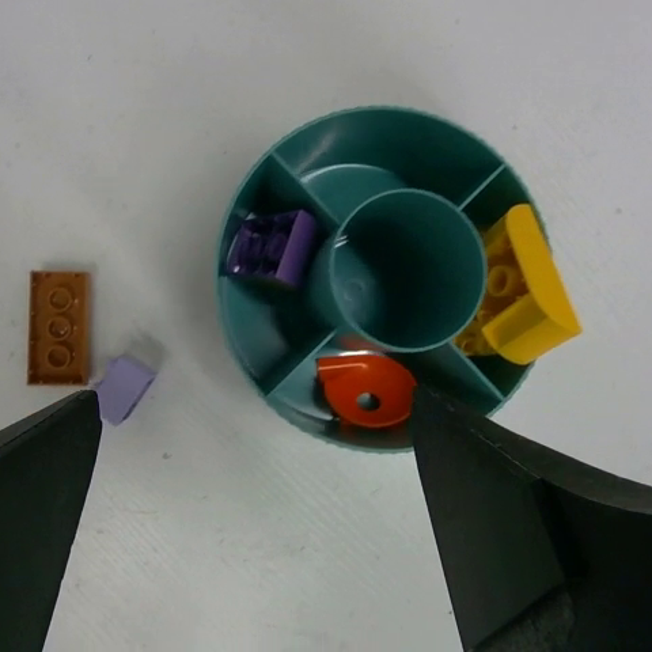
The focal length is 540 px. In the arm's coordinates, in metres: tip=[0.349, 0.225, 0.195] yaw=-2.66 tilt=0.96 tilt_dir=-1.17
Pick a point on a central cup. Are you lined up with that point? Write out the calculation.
Central cup: at (398, 272)
Spot straight below the gripper: (235, 387)
Offset right in the image ≈ 0.084 m
Offset up in the image ≈ 0.059 m
Image right, in the arm's axes = (cos(yaw), sin(yaw)) = (cos(-2.66), sin(-2.66)) = (-0.886, -0.463)
Image up, in the arm's axes = (-sin(yaw), cos(yaw)) = (0.463, -0.886)
Move = offset right * image right + offset up * image up = 0.084 * (-0.886, -0.463) + 0.059 * (0.463, -0.886) = (-0.047, -0.091) m
Target = tip + move = (0.349, 0.225) + (-0.047, -0.091) = (0.302, 0.134) m
Length of the move = sqrt((-0.047)^2 + (-0.091)^2) = 0.102 m
Lined up (within 0.02 m)? 0.102 >= 0.02, so no
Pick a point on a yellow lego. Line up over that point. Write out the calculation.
Yellow lego: at (524, 318)
Spot straight below the gripper: (235, 387)
Offset right in the image ≈ 0.112 m
Offset up in the image ≈ 0.027 m
Image right, in the arm's axes = (cos(yaw), sin(yaw)) = (cos(-2.66), sin(-2.66)) = (-0.886, -0.463)
Image up, in the arm's axes = (-sin(yaw), cos(yaw)) = (0.463, -0.886)
Move = offset right * image right + offset up * image up = 0.112 * (-0.886, -0.463) + 0.027 * (0.463, -0.886) = (-0.087, -0.076) m
Target = tip + move = (0.349, 0.225) + (-0.087, -0.076) = (0.262, 0.149) m
Length of the move = sqrt((-0.087)^2 + (-0.076)^2) = 0.116 m
Lined up before moving (within 0.02 m)? 0.116 >= 0.02, so no
